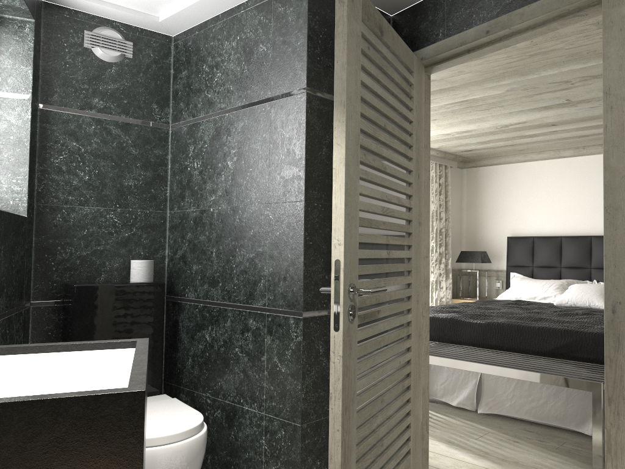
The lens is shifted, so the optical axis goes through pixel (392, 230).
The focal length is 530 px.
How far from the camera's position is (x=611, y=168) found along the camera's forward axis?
2.11 metres

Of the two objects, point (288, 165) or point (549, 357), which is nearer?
point (288, 165)

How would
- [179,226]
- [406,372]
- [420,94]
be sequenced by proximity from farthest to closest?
[179,226], [420,94], [406,372]

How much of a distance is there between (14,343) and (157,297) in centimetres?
74

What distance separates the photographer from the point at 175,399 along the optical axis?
2990 millimetres

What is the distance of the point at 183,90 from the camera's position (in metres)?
3.44

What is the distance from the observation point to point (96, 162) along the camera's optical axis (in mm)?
3231

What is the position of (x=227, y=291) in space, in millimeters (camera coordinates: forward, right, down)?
(3043, -943, 348)

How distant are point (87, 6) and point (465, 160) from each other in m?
5.78

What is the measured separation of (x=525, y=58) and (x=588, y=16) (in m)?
1.55

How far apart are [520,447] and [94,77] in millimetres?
3715

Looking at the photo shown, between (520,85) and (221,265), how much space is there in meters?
2.87

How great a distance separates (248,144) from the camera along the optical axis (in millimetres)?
2968

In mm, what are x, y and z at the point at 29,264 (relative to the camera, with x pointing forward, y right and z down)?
(2935, -1997, 185)

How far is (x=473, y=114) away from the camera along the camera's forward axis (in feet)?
17.8

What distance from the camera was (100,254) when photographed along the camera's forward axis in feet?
10.6

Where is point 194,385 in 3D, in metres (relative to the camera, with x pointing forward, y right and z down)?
(3.22, -1.20, 0.93)

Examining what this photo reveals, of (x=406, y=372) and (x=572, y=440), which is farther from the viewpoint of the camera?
(x=572, y=440)

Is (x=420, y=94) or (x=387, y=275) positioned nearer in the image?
(x=387, y=275)

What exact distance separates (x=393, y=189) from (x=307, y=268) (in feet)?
1.94

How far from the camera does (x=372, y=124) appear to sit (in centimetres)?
233

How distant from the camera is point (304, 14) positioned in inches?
107

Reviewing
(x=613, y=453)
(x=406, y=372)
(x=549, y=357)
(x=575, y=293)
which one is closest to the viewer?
(x=613, y=453)
